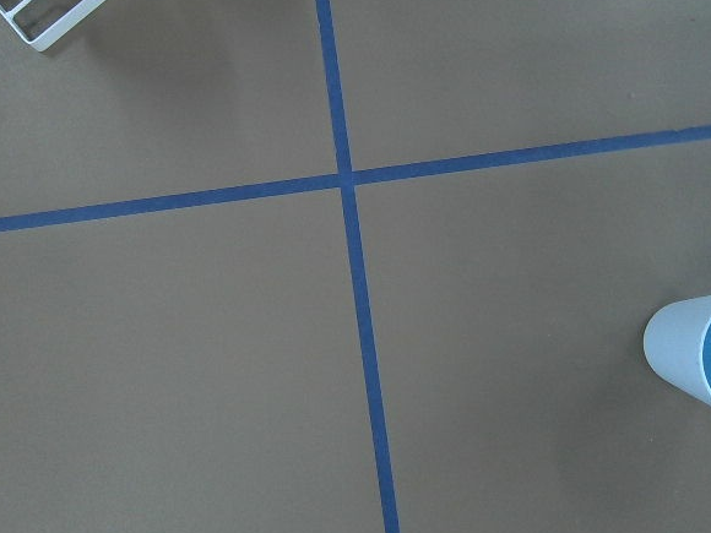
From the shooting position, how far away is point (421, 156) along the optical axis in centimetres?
40.0

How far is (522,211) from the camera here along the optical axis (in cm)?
40.0

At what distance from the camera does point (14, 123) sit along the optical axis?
39.8 centimetres

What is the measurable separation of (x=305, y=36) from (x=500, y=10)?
138 millimetres

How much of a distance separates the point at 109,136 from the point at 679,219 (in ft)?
1.321

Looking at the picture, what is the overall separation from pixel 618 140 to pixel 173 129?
1.020 feet

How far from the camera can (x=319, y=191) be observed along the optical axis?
0.399 metres

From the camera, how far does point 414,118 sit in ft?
1.313

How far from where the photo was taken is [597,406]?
1.307 ft

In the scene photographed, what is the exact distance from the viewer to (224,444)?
1.295 feet

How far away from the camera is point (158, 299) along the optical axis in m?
0.396

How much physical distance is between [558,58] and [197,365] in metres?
0.331

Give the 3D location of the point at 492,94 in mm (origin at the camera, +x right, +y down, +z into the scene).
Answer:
(95, -120, 401)

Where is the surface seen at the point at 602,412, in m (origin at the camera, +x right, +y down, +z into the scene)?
(0.171, 0.101, 0.398)

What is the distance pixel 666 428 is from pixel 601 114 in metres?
0.223

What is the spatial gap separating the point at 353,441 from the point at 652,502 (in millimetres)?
212

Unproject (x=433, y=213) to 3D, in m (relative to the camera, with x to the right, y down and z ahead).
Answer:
(0.054, -0.037, 0.399)

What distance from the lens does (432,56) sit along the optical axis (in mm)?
401
